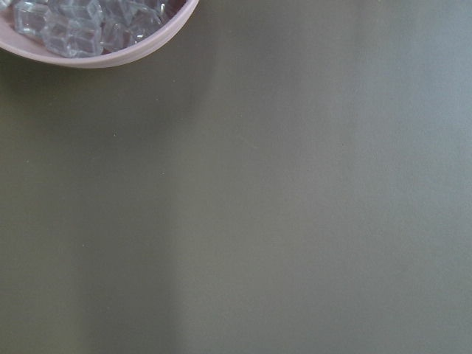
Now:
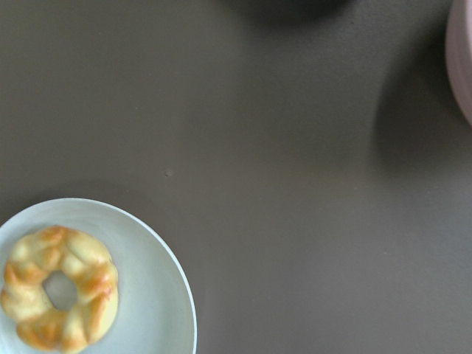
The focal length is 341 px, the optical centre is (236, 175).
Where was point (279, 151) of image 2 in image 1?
out of view
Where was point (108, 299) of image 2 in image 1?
out of view
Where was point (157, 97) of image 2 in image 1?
out of view
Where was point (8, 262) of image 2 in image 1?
out of view
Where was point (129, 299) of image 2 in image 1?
out of view
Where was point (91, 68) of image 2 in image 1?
out of view
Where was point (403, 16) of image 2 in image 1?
out of view
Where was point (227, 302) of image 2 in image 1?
out of view
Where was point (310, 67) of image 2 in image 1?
out of view
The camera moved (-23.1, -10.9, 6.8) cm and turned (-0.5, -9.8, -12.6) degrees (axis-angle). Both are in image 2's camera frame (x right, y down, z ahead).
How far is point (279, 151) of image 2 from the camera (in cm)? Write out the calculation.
In image 1: out of view, so can't triangulate
Depth ≈ 29.0 cm
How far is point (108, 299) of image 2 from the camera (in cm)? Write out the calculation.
In image 1: out of view, so can't triangulate
Depth ≈ 27.6 cm
